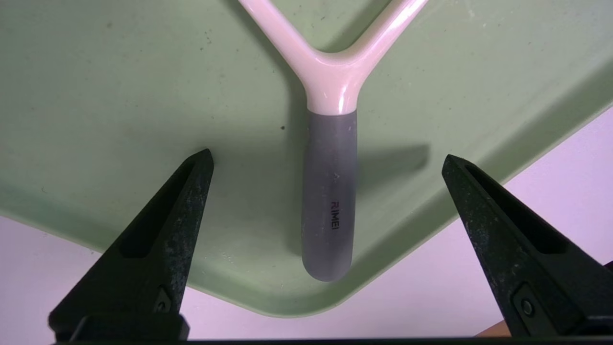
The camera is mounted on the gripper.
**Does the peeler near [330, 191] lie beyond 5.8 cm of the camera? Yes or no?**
Yes

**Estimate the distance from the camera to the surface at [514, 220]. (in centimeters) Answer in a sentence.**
In camera coordinates, the surface at [514, 220] has a depth of 8.8 cm.

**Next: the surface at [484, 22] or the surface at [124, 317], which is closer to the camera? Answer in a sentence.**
Between the surface at [484, 22] and the surface at [124, 317], the one more in the foreground is the surface at [124, 317].

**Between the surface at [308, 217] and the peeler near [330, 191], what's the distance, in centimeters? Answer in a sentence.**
A straight line from the surface at [308, 217] to the peeler near [330, 191] would be 1.7 cm long.

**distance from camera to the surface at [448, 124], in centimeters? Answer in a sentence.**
From where the picture was taken, the surface at [448, 124] is about 12.3 cm away.

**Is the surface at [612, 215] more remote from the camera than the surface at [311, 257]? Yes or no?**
Yes

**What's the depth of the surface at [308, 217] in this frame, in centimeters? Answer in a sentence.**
The surface at [308, 217] lies at roughly 12.2 cm from the camera.

